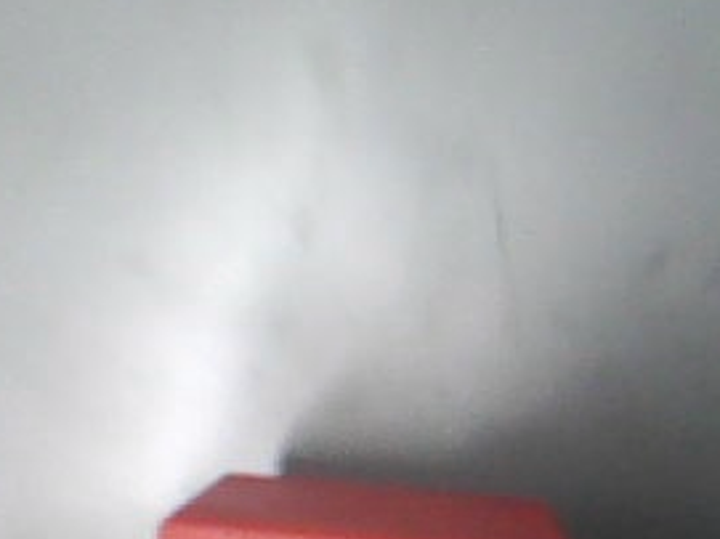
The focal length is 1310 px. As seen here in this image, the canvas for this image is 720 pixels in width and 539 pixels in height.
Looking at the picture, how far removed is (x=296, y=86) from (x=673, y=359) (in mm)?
58

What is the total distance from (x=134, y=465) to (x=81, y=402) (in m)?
0.01

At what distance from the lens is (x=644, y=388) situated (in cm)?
16.1

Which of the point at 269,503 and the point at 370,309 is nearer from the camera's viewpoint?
the point at 269,503

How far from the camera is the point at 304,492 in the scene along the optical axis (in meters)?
0.13

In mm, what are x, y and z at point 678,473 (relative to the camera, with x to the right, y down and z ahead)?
(39, 25, 160)

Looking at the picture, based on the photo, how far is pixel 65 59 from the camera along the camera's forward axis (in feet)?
0.58

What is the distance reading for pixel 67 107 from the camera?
0.580ft

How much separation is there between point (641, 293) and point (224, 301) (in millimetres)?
53

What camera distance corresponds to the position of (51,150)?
177 millimetres

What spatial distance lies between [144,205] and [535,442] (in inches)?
2.34

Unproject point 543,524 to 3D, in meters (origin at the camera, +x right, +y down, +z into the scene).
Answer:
(0.017, 0.023, 0.119)

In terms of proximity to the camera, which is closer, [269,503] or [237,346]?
[269,503]

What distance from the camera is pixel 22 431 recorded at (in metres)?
0.17

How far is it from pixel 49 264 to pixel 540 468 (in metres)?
0.07

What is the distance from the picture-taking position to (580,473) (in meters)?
0.16

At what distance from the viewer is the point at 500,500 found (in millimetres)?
133

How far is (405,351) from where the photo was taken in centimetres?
16.5

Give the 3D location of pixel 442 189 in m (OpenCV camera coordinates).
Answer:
(0.010, -0.010, 0.165)

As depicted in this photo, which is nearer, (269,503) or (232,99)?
(269,503)

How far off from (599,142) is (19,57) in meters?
0.08
